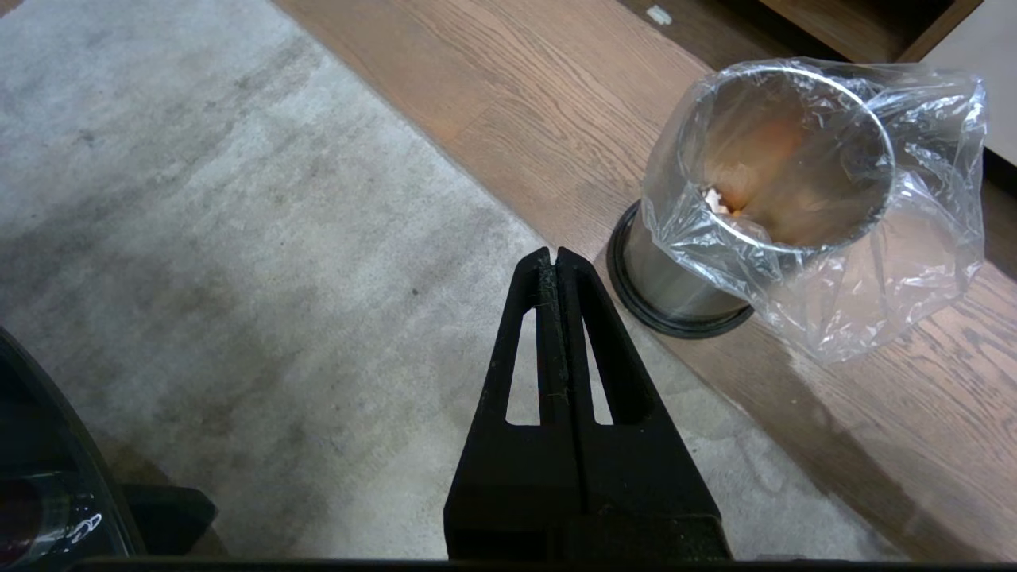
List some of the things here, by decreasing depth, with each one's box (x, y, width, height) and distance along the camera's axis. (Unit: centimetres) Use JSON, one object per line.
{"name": "gray rug", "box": [0, 0, 893, 558], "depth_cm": 78.9}
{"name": "metal trash can", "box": [608, 63, 287, 275], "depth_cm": 59.9}
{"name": "clear plastic bag", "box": [641, 59, 345, 302], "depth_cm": 51.4}

